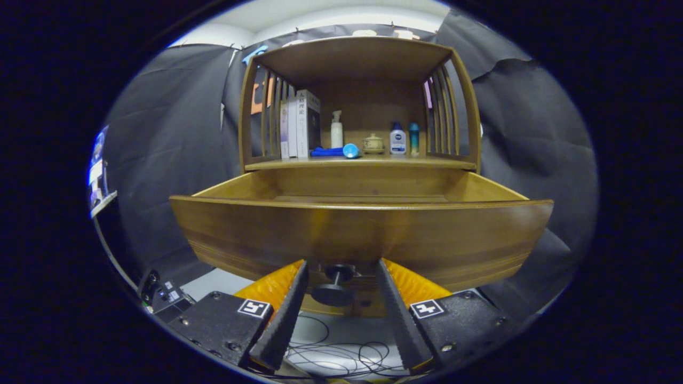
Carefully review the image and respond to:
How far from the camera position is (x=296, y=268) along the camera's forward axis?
0.127 meters

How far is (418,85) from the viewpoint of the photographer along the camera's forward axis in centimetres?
52.0

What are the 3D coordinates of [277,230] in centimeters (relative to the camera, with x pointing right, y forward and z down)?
(-6.0, 13.8, 3.6)

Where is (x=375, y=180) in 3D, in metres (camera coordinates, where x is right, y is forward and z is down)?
(0.075, 0.437, -0.041)

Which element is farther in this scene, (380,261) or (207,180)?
(207,180)

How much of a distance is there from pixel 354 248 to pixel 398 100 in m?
0.675

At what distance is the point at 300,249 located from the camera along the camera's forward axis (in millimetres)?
142

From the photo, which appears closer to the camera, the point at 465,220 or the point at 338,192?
the point at 465,220

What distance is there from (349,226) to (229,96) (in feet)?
4.609

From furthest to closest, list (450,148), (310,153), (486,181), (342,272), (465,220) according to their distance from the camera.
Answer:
(310,153)
(450,148)
(486,181)
(342,272)
(465,220)

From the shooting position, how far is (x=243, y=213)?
0.137 meters

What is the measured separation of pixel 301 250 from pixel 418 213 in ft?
0.344

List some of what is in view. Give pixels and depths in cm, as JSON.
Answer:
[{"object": "drawer", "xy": [363, 234], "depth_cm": 12.9}, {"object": "white pump bottle", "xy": [336, 130], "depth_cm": 59.8}, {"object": "small lidded jar", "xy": [372, 143], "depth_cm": 56.9}, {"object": "teal bottle", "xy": [414, 136], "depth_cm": 59.4}]

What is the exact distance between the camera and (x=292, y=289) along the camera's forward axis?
94mm

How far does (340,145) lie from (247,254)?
550 millimetres

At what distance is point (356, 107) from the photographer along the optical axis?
59.8 centimetres

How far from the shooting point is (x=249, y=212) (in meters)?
0.135

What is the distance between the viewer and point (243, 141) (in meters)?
0.333
